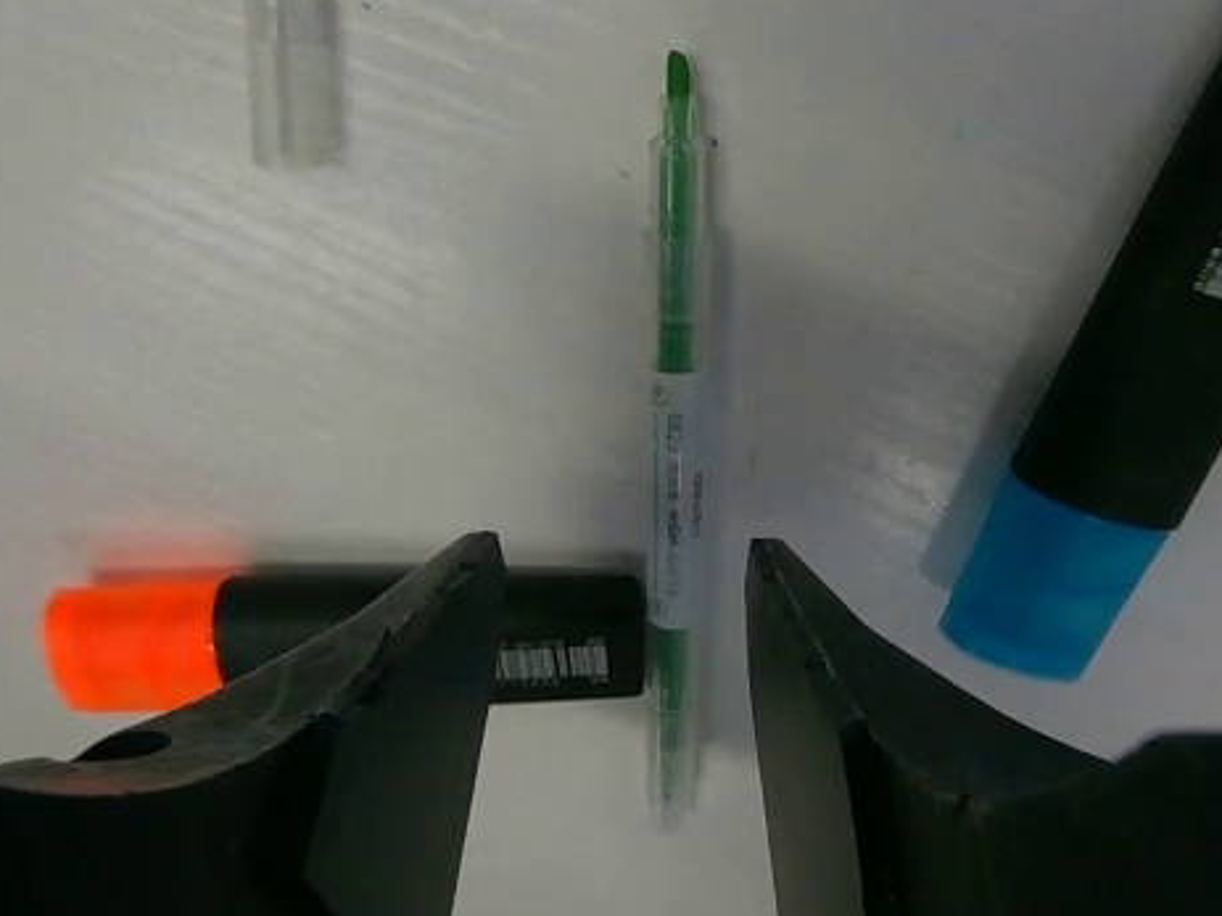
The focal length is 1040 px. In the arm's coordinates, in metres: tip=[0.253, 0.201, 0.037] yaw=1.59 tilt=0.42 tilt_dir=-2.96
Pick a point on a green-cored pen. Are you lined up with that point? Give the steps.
Green-cored pen: pixel (679, 146)
Going straight down, the gripper lands at: (637, 472)
Error right in the image ≈ 0.007 m
Error up in the image ≈ 0.055 m
Image right, in the arm's axes = (cos(yaw), sin(yaw)) = (cos(1.59), sin(1.59)) = (-0.019, 1.000)
Image up, in the arm's axes = (-sin(yaw), cos(yaw)) = (-1.000, -0.019)
Move = error right * image right + error up * image up = 0.007 * (-0.019, 1.000) + 0.055 * (-1.000, -0.019) = (-0.055, 0.006) m
Goal = tip + move = (0.253, 0.201) + (-0.055, 0.006) = (0.198, 0.207) m
Length of the move = sqrt((-0.055)^2 + 0.006^2) = 0.055 m
Lined up (within 0.02 m)? 0.055 >= 0.02, so no
